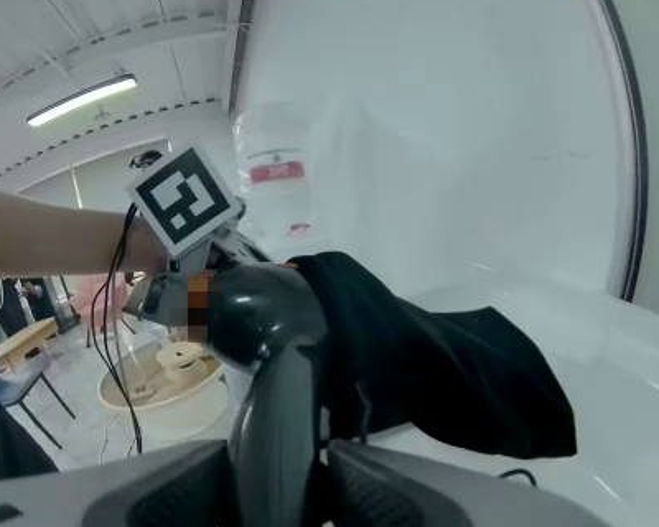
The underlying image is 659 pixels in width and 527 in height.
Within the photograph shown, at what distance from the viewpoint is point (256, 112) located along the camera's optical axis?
816 mm

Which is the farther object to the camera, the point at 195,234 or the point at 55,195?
the point at 55,195

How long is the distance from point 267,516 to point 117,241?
22.7 centimetres

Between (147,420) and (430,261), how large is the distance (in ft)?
3.529

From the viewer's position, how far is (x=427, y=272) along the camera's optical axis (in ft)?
2.209

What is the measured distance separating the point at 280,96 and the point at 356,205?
1.129m

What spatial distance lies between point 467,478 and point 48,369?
3028 millimetres

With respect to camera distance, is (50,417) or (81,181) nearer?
(50,417)

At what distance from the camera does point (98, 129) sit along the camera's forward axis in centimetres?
261.1

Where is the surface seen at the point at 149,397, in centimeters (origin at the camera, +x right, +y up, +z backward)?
(-96.7, -71.0, -98.6)

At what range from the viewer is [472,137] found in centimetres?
48.5

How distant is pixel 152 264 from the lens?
182 millimetres

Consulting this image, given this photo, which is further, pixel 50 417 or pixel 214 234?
pixel 50 417

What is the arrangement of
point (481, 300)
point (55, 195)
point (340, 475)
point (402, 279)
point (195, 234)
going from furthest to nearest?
1. point (55, 195)
2. point (402, 279)
3. point (481, 300)
4. point (195, 234)
5. point (340, 475)

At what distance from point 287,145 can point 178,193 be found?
2.584 ft

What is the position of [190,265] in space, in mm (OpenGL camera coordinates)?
(-107, 1, -175)

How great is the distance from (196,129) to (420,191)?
12.696 feet

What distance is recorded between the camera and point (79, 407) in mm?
923

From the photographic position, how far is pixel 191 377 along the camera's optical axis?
71.6cm

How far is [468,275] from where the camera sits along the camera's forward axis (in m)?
0.549

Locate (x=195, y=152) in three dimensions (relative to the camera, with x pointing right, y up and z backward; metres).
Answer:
(-0.089, 0.082, -0.156)

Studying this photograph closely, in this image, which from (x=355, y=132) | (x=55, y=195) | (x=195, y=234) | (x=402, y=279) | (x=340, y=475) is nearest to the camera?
(x=340, y=475)

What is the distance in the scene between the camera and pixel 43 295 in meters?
1.772
